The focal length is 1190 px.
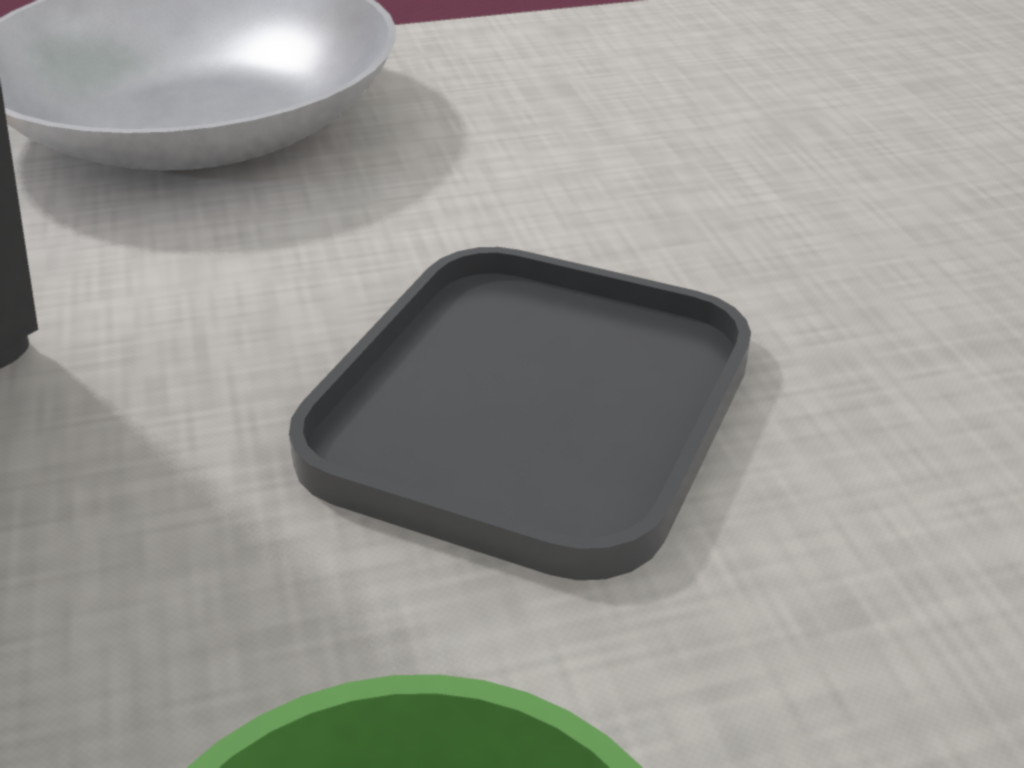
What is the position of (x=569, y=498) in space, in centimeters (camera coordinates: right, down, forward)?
(1.5, 3.1, 31.8)

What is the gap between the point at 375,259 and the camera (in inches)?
16.54

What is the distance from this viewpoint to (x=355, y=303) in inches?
15.66

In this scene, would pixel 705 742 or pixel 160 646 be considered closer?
pixel 705 742

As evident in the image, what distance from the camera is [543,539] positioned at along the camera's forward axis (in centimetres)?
29.4

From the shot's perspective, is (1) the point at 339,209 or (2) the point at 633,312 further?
(1) the point at 339,209

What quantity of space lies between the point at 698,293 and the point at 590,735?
0.830 ft

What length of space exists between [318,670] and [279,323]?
0.475 feet

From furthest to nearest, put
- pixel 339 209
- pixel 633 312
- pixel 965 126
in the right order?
pixel 965 126 → pixel 339 209 → pixel 633 312

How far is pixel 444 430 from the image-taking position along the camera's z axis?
34.1 centimetres

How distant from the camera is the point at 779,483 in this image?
0.328 metres

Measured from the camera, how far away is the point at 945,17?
60.7 centimetres

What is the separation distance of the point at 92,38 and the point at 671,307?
307mm

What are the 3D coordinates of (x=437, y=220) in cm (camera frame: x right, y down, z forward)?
(-2.8, -6.1, 44.2)

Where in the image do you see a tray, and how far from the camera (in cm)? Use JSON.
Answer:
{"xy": [527, 410], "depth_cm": 34.8}

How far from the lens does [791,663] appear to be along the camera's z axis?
0.278m

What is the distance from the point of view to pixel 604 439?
33.8 cm

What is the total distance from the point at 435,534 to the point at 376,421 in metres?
0.048
